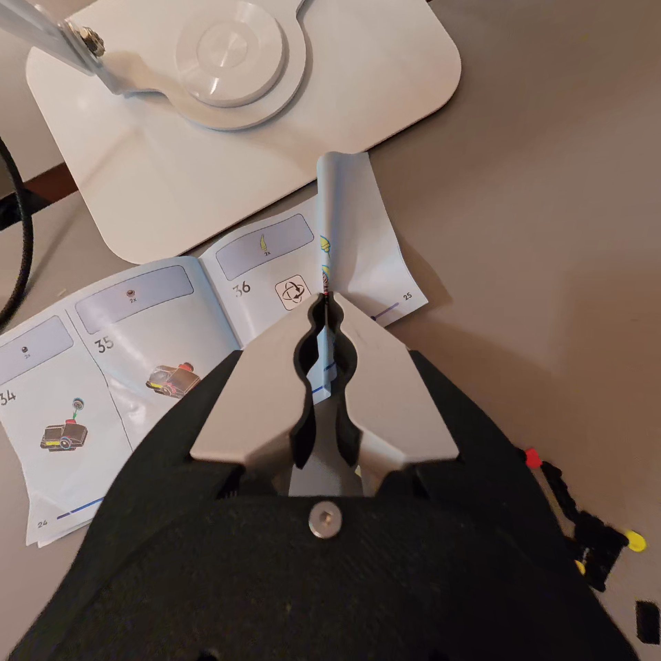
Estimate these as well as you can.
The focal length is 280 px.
Operator: Which one is deeper in the image, the spot at [358, 160] or the spot at [345, 320]?
[A] the spot at [345, 320] [B] the spot at [358, 160]
Robot: [B] the spot at [358, 160]
Operator: From the spot at [350, 180], how far is the spot at [345, 320]?
[A] 4 cm [B] 8 cm
Robot: [B] 8 cm
Operator: Looking at this photo, what's the depth of the spot at [271, 289]?
[A] 15 cm [B] 52 cm [C] 28 cm
Robot: [A] 15 cm
